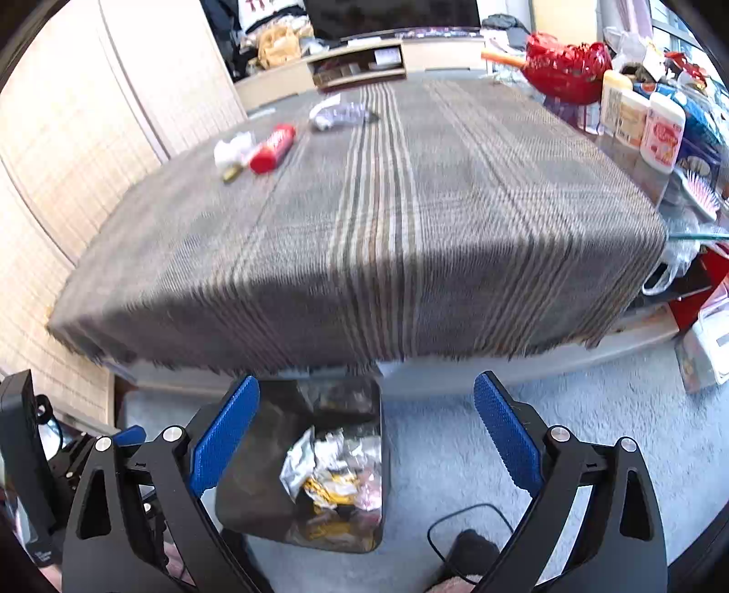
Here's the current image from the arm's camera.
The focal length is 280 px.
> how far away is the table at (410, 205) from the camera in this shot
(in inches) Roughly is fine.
8 inches
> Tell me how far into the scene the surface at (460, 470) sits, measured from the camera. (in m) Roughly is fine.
0.40 meters
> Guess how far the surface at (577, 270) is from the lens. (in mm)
164 millimeters
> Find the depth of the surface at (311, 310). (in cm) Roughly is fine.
21 centimeters
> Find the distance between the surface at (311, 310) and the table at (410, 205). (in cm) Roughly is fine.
11 centimeters
